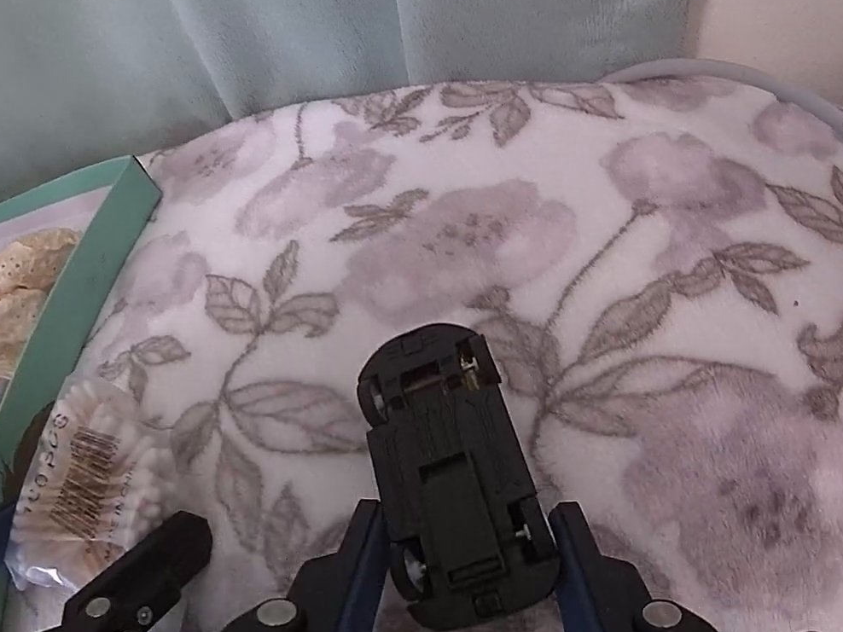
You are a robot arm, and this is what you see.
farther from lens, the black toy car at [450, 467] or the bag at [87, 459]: The bag.
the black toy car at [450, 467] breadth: 0.033 m.
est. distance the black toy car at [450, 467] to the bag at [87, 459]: 0.118 m.
